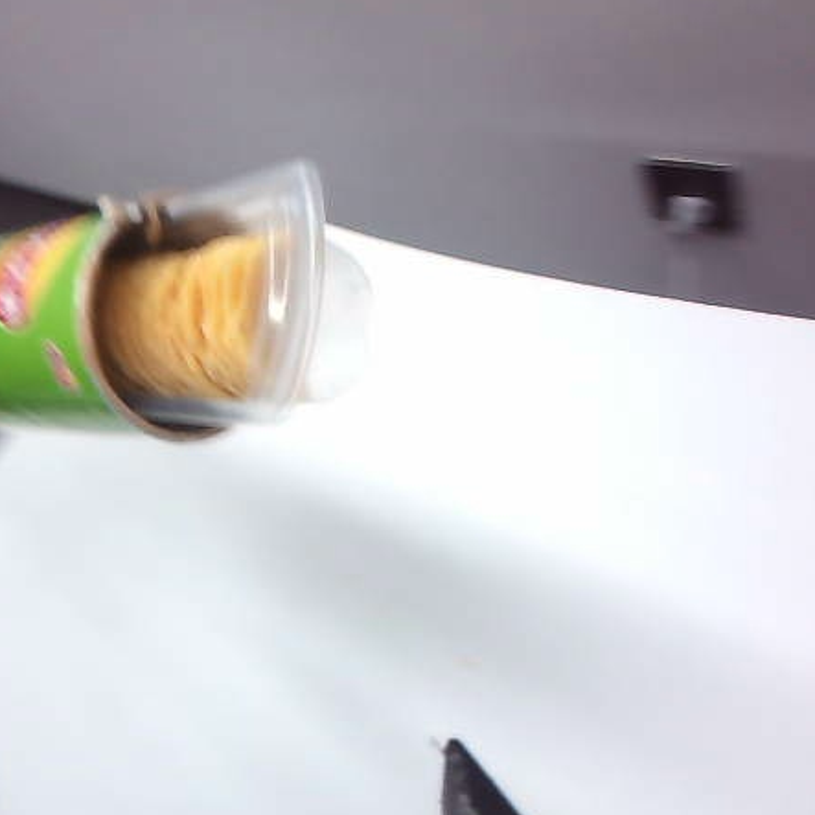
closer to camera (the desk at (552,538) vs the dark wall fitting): The desk.
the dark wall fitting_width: 0.099 meters.
